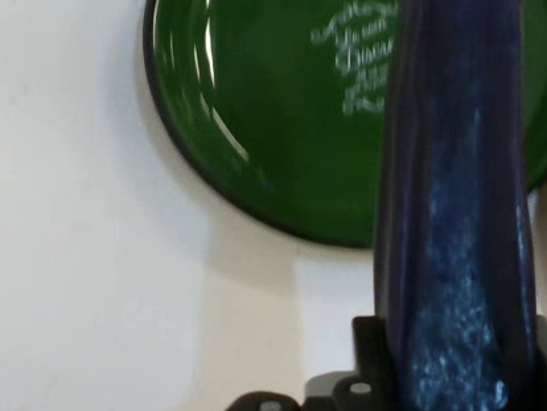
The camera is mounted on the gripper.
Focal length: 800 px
- In this picture, how far from the camera is the eggplant at 456,171 in metres?
- 0.159 metres.
- Is the spot at pixel 480,148 further back in the scene than the green plate at 267,75?
- No.
- Measure how far the green plate at 267,75 and the spot at pixel 85,17 are from each other. Report lengths in metres.
- 0.102 metres.
- Depth to the spot at pixel 40,319, please. Report lengths in metres.
- 0.390 metres.
- Find the distance between the spot at pixel 168,398 and the camera. Report lengths in metres.
- 0.380 metres.
